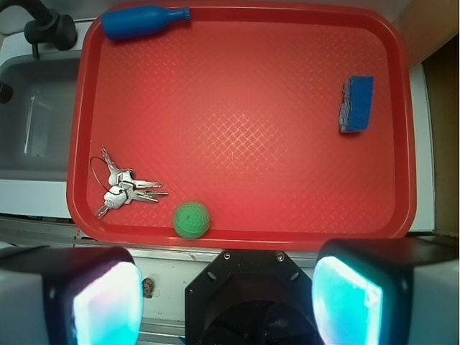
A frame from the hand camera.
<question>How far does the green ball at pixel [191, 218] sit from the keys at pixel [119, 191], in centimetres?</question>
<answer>9.8</answer>
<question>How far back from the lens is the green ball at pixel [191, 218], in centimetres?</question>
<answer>26.0</answer>
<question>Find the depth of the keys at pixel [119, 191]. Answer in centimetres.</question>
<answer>28.5</answer>
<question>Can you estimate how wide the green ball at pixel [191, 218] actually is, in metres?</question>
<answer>0.041</answer>
